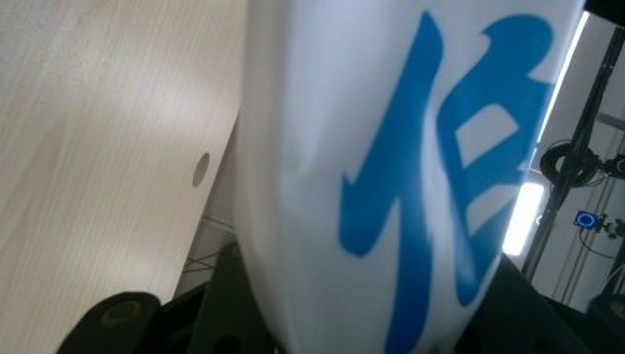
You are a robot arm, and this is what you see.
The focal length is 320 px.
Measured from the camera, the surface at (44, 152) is 16.0 centimetres away.
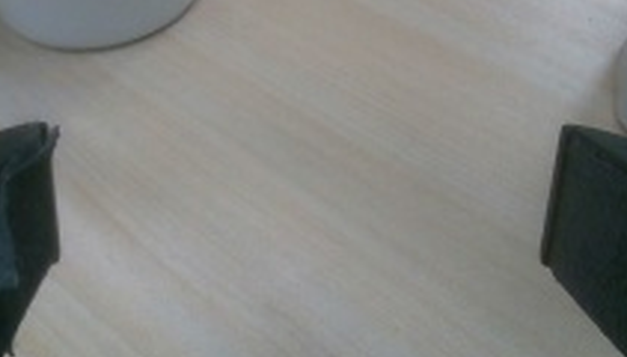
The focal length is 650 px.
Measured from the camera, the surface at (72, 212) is 17.0 centimetres away.
